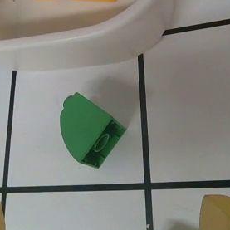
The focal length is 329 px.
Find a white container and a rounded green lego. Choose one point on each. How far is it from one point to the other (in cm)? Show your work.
White container: at (60, 37), depth ≈ 17.0 cm
Rounded green lego: at (91, 129), depth ≈ 18.4 cm
Difference across the image ≈ 5.1 cm
Depth difference = 18.4 − 17.0 = 1.4 cm
Total distance = √(difference across the image² + depth difference²) = √(5.1² + 1.4²) = 5.3 cm
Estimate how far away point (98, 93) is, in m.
0.225
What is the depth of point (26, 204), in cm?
21.7
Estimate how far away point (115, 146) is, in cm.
20.9
